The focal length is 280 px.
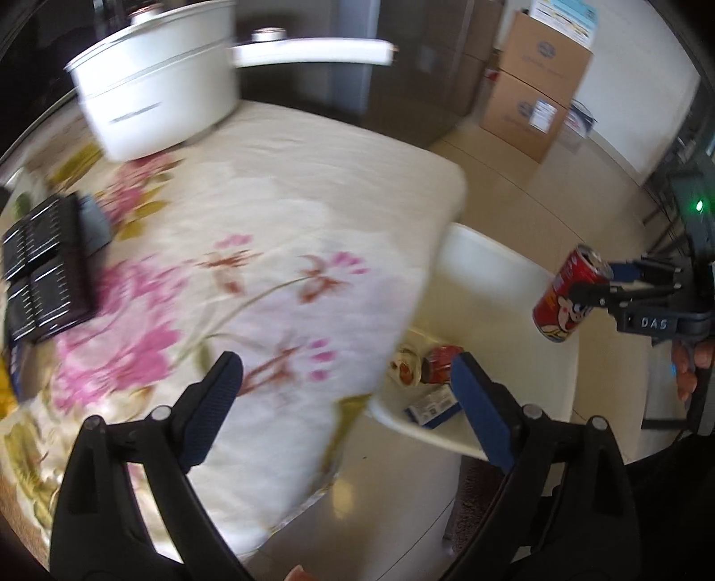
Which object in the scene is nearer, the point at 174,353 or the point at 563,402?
the point at 174,353

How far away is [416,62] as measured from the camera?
0.387 meters

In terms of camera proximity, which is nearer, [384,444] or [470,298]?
[470,298]

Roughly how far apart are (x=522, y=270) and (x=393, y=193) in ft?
0.603

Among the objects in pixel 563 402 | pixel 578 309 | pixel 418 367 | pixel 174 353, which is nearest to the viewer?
pixel 174 353

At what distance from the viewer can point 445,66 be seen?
19.09 inches

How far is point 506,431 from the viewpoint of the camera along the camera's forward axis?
0.201 feet

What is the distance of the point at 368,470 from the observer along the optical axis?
0.375 meters

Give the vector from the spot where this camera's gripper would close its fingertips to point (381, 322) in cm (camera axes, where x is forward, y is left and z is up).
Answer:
(4.1, -2.3, 0.9)

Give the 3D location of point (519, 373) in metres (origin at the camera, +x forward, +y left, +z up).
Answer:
(0.323, -0.251, -0.133)

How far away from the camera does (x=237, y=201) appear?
22.0cm

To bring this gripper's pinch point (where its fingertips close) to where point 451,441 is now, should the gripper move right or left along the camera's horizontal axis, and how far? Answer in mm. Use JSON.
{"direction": "right", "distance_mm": 83}

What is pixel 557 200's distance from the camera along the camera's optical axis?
2.535 ft

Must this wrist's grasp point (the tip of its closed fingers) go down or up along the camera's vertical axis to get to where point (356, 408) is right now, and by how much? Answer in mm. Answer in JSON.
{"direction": "down", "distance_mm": 38}

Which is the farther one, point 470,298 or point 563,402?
point 470,298

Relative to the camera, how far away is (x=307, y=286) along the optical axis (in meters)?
0.182

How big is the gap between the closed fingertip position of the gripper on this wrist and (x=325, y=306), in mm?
50

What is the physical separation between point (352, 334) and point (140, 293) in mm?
163

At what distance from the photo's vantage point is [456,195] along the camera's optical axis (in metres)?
0.242

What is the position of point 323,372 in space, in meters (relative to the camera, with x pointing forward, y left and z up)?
(0.153, 0.013, -0.052)

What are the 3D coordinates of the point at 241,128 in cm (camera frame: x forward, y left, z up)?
(28.7, 12.9, 19.0)

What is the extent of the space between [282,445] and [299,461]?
13mm

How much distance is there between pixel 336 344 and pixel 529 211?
2.766 feet

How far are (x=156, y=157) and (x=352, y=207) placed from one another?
26.1 cm

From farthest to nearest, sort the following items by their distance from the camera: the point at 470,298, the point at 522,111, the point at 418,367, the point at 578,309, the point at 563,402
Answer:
the point at 522,111 → the point at 418,367 → the point at 470,298 → the point at 563,402 → the point at 578,309

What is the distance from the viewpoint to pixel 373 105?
0.394 m

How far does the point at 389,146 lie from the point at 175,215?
231mm
